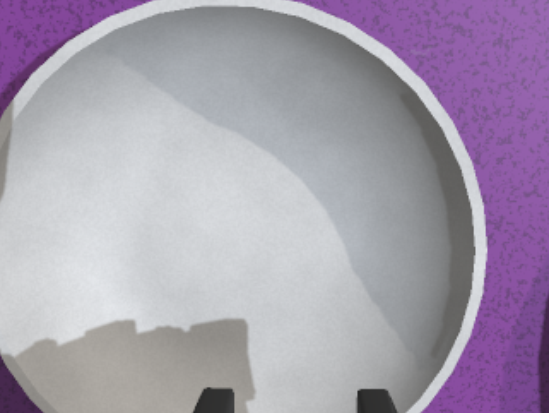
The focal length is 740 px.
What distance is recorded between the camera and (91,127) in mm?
202

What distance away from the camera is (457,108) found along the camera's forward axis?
21.2 centimetres

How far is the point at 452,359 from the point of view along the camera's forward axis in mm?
194

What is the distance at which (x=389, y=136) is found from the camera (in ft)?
0.653

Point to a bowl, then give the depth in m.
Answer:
[226, 233], 0.215 m

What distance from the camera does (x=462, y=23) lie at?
0.207m
